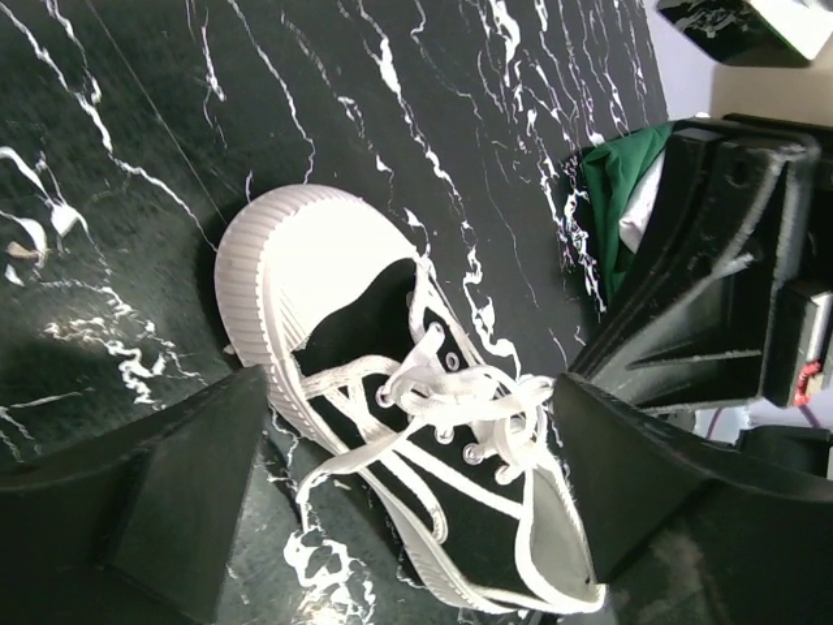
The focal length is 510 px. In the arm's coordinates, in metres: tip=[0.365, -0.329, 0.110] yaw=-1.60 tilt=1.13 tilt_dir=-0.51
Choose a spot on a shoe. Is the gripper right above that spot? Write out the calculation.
Shoe: pixel (389, 430)
Spot straight below the gripper: (306, 375)
Gap right in the picture: about 0.030 m
Gap up in the picture: about -0.021 m
Picture right, in the arm's axes = (cos(yaw), sin(yaw)) = (cos(-1.60), sin(-1.60)) = (-0.029, -1.000)
Picture up, in the arm's axes = (-sin(yaw), cos(yaw)) = (1.000, -0.029)
Move = gap right * picture right + gap up * picture up = 0.030 * (-0.029, -1.000) + (-0.021) * (1.000, -0.029) = (-0.022, -0.029) m
New position = tip + move = (0.365, -0.329) + (-0.022, -0.029) = (0.343, -0.358) m
Distance to move = sqrt((-0.022)^2 + (-0.029)^2) = 0.036 m
Lined up (within 0.02 m)? 0.036 >= 0.02, so no
